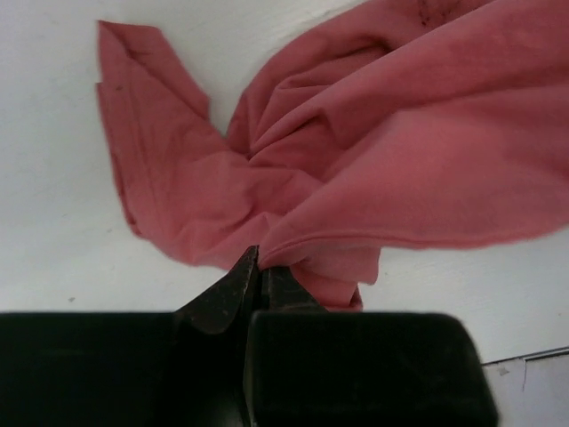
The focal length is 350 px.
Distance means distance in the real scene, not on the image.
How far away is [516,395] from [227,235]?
35.0 cm

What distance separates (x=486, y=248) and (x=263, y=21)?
26.8cm

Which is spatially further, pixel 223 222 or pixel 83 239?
pixel 83 239

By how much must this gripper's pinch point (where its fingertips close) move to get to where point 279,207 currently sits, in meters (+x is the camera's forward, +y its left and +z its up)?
(0.118, -0.007, 0.024)

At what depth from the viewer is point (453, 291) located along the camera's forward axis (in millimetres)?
328

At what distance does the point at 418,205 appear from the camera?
0.17m

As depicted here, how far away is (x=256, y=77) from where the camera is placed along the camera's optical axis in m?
0.27

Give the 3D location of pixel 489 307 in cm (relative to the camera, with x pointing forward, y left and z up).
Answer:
(33.0, -20.2, -8.6)

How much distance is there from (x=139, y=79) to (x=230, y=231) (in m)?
0.14

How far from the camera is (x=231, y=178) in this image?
27.5 centimetres

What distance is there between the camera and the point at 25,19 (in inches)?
10.90

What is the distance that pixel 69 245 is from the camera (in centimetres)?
35.5

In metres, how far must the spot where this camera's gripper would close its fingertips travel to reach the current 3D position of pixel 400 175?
0.08

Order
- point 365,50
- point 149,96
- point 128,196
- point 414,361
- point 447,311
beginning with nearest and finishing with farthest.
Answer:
point 414,361
point 365,50
point 149,96
point 128,196
point 447,311

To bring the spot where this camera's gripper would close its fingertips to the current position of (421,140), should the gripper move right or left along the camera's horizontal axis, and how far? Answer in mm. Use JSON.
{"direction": "right", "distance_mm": 80}

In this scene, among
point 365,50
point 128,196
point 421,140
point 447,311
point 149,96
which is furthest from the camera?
point 447,311

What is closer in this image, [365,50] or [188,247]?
[365,50]

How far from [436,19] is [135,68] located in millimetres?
220

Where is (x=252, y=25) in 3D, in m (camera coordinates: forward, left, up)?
(0.262, 0.019, 0.145)

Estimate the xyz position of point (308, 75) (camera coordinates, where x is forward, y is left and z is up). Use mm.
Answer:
(252, -22, 103)

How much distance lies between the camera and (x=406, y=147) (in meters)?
0.18

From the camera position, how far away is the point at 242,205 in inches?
10.78

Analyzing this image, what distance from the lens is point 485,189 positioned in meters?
0.18

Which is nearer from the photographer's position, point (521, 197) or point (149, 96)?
point (521, 197)

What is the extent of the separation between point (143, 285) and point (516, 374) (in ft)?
1.30

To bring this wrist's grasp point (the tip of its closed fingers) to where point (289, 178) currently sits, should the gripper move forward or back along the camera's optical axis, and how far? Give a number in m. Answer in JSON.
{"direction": "forward", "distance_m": 0.114}

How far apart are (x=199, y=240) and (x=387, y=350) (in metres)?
0.27
